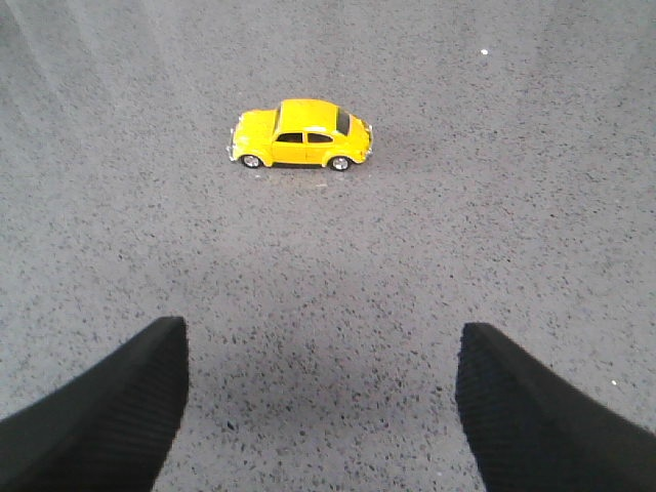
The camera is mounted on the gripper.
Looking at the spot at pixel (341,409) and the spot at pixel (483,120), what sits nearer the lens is the spot at pixel (341,409).
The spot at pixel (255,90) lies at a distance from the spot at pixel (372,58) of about 11.2 centimetres.
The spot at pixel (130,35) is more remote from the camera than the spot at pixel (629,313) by 18.7 centimetres.
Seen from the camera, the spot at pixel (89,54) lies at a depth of 48.0 centimetres.
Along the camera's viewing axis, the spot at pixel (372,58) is 46.6 centimetres out.
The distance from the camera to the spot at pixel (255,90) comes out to 44.7 centimetres.
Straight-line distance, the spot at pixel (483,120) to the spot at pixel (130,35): 34.5 centimetres.
